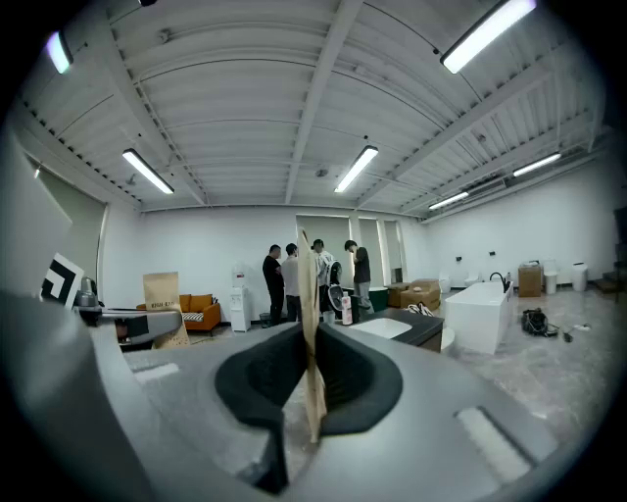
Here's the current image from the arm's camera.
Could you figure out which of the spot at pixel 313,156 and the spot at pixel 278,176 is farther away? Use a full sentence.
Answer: Looking at the spot at pixel 313,156 and the spot at pixel 278,176, the one further back is the spot at pixel 278,176.
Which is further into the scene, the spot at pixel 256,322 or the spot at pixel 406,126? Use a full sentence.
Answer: Comparing the spot at pixel 406,126 and the spot at pixel 256,322, the more distant object is the spot at pixel 256,322.
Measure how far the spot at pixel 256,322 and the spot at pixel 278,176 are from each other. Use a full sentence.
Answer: As the crow flies, the spot at pixel 256,322 to the spot at pixel 278,176 is 3.08 m.
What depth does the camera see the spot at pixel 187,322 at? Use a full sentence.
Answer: Along the camera's viewing axis, the spot at pixel 187,322 is 2.02 m out.
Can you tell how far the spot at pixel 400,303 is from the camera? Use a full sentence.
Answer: Judging by eye, the spot at pixel 400,303 is 3.16 m from the camera.
